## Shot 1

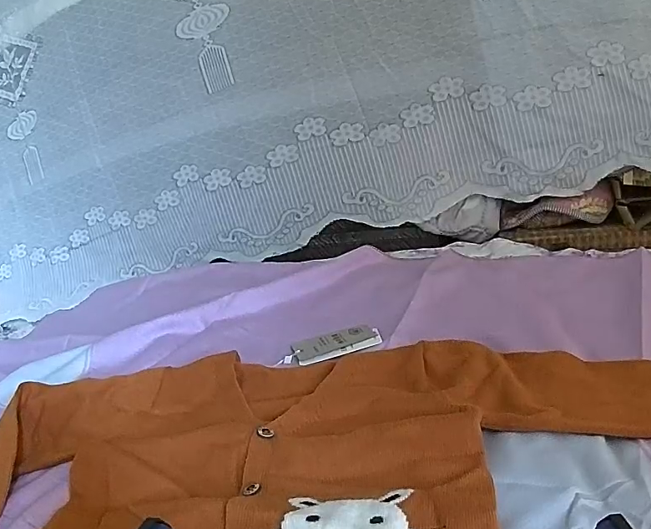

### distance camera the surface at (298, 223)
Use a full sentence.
The depth of the surface at (298, 223) is 83.6 cm.

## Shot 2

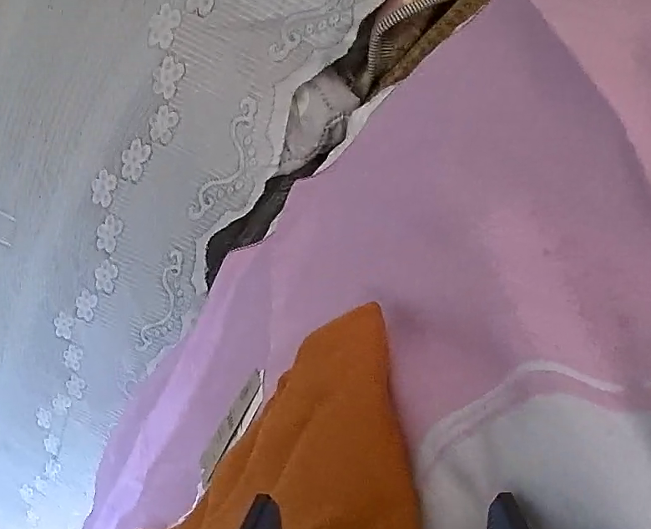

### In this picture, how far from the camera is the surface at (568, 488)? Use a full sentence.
Seen from the camera, the surface at (568, 488) lies at a depth of 9.2 cm.

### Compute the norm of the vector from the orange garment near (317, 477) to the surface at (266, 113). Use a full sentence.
Measured in 3D, the distance from the orange garment near (317, 477) to the surface at (266, 113) is 43.8 cm.

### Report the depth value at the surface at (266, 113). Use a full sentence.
Looking through the camera, the surface at (266, 113) is about 52.4 cm away.

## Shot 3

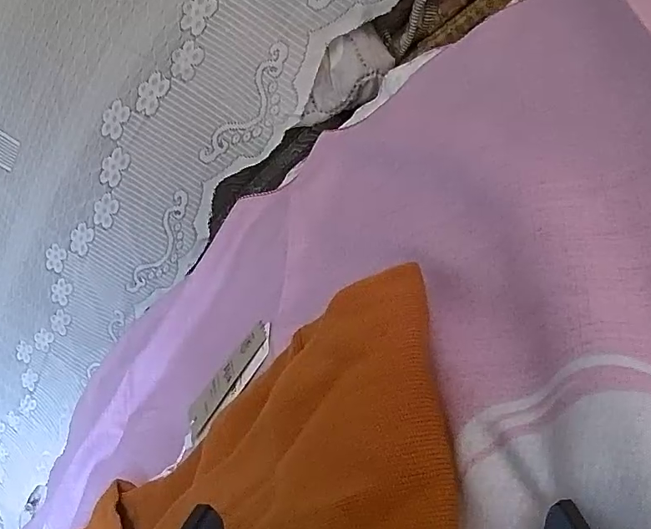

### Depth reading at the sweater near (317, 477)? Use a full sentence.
The depth at the sweater near (317, 477) is 14.0 cm.

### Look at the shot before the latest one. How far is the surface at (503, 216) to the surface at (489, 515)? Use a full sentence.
A string stretched from the surface at (503, 216) to the surface at (489, 515) would measure 11.3 cm.

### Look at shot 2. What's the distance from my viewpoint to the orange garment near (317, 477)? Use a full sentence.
From the look of it, the orange garment near (317, 477) is 15.3 cm from the camera.

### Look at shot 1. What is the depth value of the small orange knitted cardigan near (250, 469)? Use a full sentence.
The camera sees the small orange knitted cardigan near (250, 469) at a depth of 32.3 cm.

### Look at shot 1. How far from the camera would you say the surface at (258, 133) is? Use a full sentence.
The surface at (258, 133) sits 81.0 cm from the camera.

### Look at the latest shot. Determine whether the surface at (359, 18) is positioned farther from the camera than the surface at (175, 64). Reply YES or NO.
NO

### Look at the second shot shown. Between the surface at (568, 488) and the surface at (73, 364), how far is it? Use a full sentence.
The surface at (73, 364) and the surface at (568, 488) sit about 77.5 cm from each other.

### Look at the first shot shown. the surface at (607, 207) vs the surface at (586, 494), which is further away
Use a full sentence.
Out of the surface at (607, 207) and the surface at (586, 494), the one further from the camera is the surface at (607, 207).

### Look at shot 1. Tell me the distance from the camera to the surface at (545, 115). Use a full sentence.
The range from the camera to the surface at (545, 115) is 63.9 cm.

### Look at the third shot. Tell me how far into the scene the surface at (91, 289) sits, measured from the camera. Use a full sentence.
The camera sees the surface at (91, 289) at a depth of 69.1 cm.

